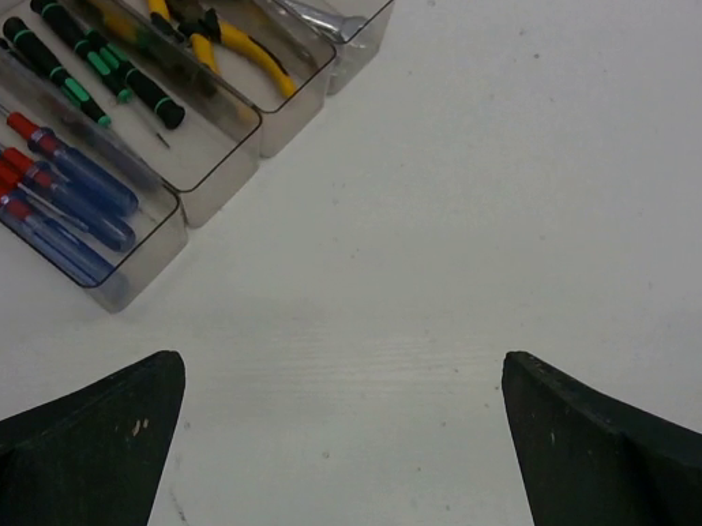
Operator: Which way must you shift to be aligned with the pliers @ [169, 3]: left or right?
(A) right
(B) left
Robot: B
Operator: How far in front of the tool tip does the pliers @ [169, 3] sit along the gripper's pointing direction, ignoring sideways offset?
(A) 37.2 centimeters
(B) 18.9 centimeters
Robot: A
